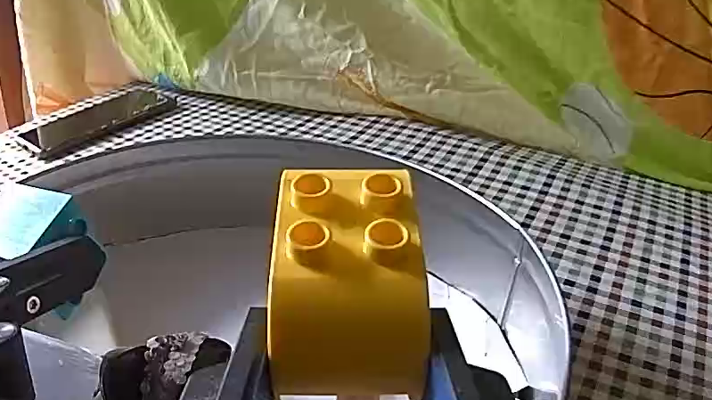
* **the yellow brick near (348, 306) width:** 3.1 cm
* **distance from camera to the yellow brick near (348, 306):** 10.4 cm
